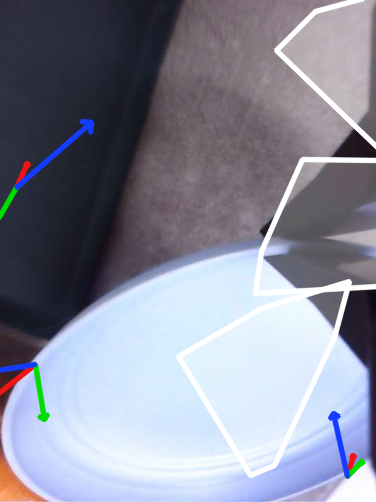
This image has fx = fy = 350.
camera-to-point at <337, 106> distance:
202 mm
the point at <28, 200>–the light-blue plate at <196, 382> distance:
164 mm
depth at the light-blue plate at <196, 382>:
167 mm
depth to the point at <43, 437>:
152 mm
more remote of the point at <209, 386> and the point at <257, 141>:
the point at <257, 141>
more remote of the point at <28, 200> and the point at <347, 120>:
the point at <28, 200>
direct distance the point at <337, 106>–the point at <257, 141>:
47 mm
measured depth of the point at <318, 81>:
198 mm
